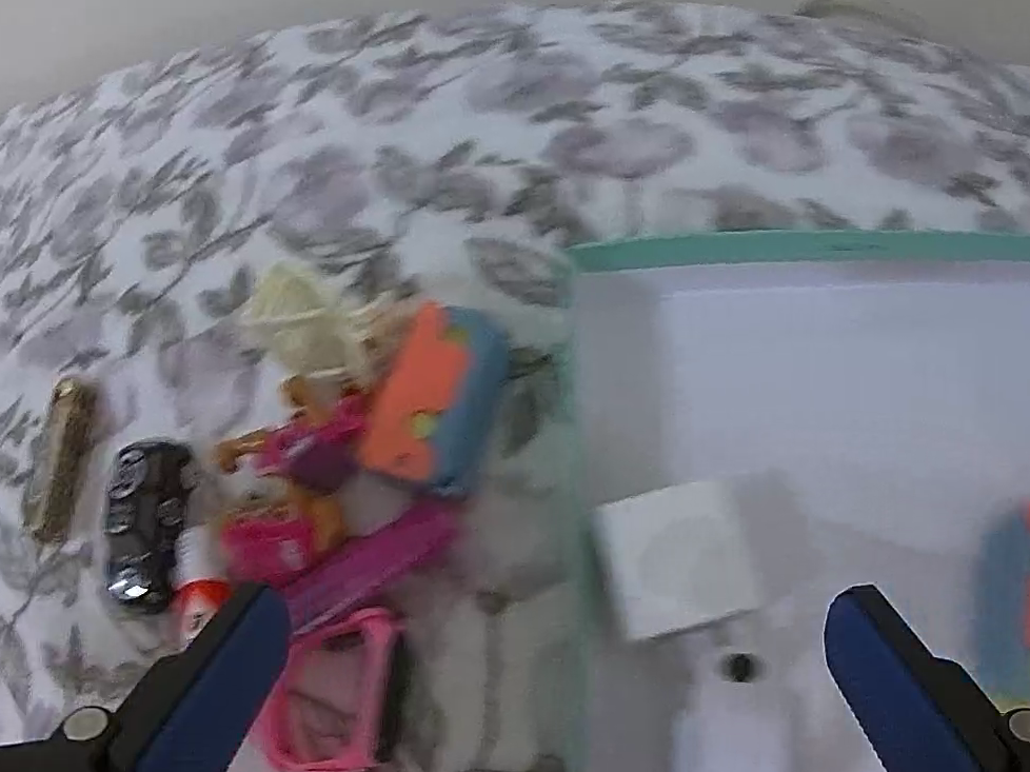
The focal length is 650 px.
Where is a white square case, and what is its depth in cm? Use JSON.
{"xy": [681, 555], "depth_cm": 18.1}
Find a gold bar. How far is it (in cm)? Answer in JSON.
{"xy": [62, 454], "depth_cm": 24.4}
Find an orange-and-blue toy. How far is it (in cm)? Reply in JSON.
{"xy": [440, 397], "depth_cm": 22.7}
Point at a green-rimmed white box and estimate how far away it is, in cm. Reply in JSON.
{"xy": [836, 252], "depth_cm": 23.5}
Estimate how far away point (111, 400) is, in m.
0.269
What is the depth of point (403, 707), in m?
0.194
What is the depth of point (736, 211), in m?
0.270
